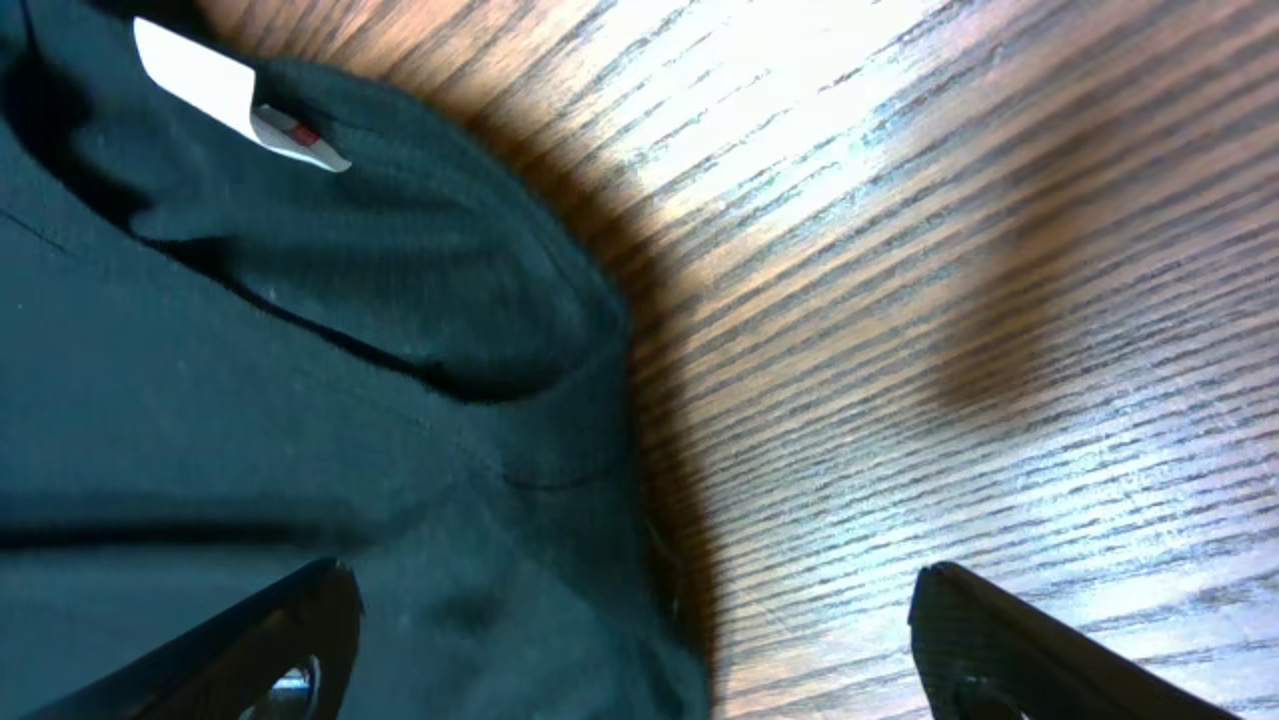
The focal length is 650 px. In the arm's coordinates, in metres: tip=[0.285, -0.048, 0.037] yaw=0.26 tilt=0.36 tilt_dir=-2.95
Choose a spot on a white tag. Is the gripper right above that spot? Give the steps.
White tag: pixel (192, 71)
Where the gripper would land: (714, 440)
Offset right in the image ≈ -0.105 m
Offset up in the image ≈ 0.070 m
Image right, in the arm's axes = (cos(yaw), sin(yaw)) = (cos(0.26), sin(0.26)) = (0.966, 0.257)
Image up, in the arm's axes = (-sin(yaw), cos(yaw)) = (-0.257, 0.966)
Move = offset right × image right + offset up × image up = -0.105 × (0.966, 0.257) + 0.070 × (-0.257, 0.966) = (-0.119, 0.041) m
Target = tip + move = (0.285, -0.048) + (-0.119, 0.041) = (0.166, -0.007) m
Length of the move = √((-0.119)² + 0.041²) = 0.126 m
Lined up (within 0.02 m)? 0.126 ≥ 0.02, so no
